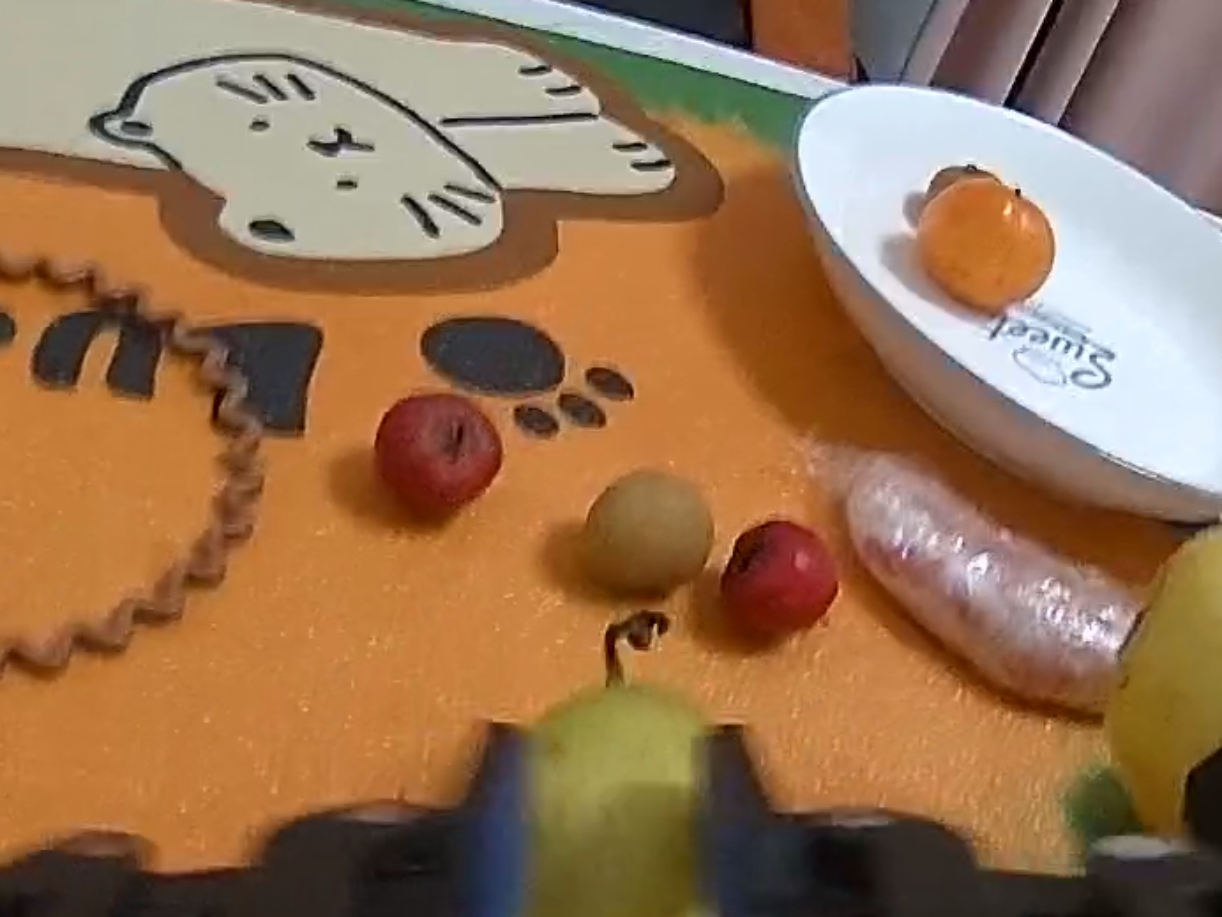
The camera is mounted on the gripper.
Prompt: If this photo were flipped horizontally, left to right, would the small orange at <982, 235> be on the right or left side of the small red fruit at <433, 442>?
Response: left

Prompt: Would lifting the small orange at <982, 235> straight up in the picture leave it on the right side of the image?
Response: yes

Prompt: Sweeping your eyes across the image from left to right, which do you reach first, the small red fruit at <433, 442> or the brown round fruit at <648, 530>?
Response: the small red fruit

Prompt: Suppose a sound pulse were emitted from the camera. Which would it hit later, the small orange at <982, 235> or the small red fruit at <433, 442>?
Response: the small orange

